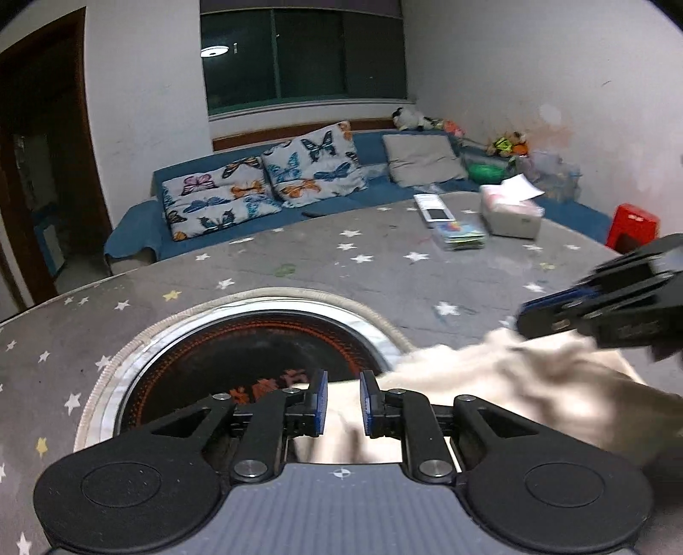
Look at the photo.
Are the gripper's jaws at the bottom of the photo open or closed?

Open

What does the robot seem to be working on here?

Handling or folding a cream cloth

Taking depth into account, what's the distance between the round dark inset near [239, 354] and the grey star-print table near [384, 273]?

19.1 cm

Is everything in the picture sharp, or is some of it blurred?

Some blur, on the right side

